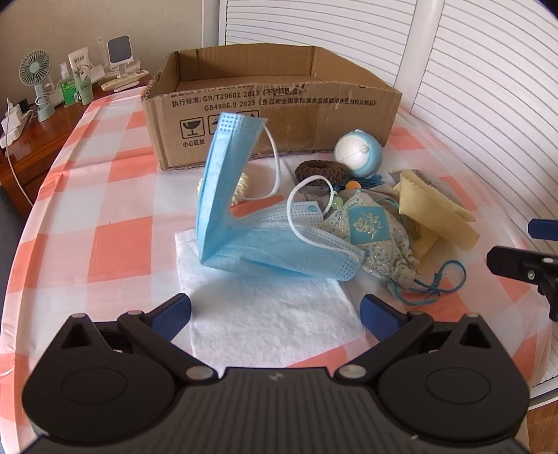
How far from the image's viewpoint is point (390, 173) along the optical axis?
0.251m

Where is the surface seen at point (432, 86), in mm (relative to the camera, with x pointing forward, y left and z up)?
(351, -280, 263)

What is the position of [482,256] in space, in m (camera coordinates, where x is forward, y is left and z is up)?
(0.188, -0.195, -0.021)

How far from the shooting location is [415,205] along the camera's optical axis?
153 mm

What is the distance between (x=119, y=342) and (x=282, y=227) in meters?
0.107

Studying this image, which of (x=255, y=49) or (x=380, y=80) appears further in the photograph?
(x=255, y=49)

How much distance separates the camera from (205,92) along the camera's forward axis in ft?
0.576

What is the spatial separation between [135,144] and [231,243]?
0.668ft

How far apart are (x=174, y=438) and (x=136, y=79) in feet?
2.437

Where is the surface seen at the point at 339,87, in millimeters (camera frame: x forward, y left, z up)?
(200, -56, 129)

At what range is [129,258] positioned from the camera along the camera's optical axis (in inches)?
6.57

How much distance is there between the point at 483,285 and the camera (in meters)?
0.167

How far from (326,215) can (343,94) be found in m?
0.119

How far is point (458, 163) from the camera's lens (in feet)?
0.947

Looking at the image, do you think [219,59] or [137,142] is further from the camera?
[219,59]

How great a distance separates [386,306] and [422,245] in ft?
0.336

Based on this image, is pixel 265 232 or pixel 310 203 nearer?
pixel 265 232

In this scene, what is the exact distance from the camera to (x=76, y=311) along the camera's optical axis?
134 mm

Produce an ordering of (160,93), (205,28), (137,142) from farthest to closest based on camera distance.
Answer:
(205,28) → (137,142) → (160,93)

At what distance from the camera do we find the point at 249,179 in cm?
22.4

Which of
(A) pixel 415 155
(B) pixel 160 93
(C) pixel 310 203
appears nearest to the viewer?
(C) pixel 310 203

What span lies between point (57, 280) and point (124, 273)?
0.209 feet

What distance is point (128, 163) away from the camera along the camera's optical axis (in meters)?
0.232
